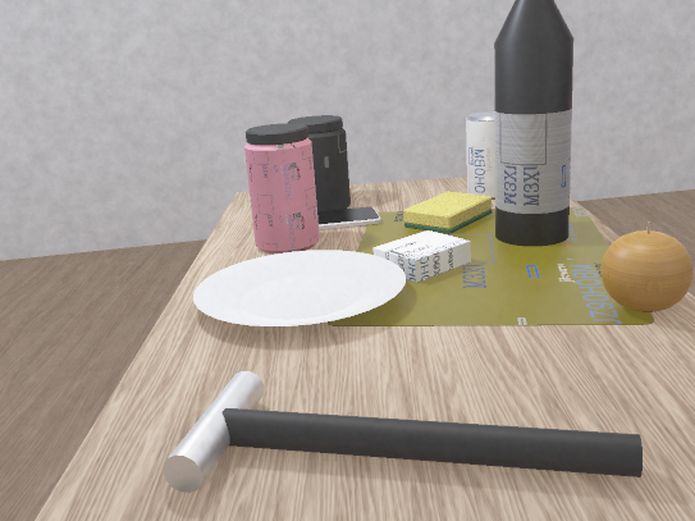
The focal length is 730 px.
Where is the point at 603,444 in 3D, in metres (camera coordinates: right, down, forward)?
(0.151, 0.109, 0.430)

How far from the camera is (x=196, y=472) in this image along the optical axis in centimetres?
44.8

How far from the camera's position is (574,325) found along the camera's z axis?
64.4 cm

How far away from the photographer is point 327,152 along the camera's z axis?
102.6 cm

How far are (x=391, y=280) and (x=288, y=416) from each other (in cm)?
28.3

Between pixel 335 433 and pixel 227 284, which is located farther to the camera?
pixel 227 284

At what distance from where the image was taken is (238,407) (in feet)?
1.665

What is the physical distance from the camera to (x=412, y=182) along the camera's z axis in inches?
48.12

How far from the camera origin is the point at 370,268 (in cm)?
78.7

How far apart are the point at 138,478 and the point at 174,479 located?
34mm

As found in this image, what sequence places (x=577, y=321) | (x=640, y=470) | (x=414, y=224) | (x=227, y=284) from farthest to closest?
1. (x=414, y=224)
2. (x=227, y=284)
3. (x=577, y=321)
4. (x=640, y=470)

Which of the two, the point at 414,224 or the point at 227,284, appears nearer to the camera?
the point at 227,284

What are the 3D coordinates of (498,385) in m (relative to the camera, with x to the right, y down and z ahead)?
(0.115, 0.095, 0.552)

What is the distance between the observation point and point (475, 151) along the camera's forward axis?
1.061 meters

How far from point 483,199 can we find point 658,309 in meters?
0.380

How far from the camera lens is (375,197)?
1.138 metres

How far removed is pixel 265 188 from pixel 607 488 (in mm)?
552
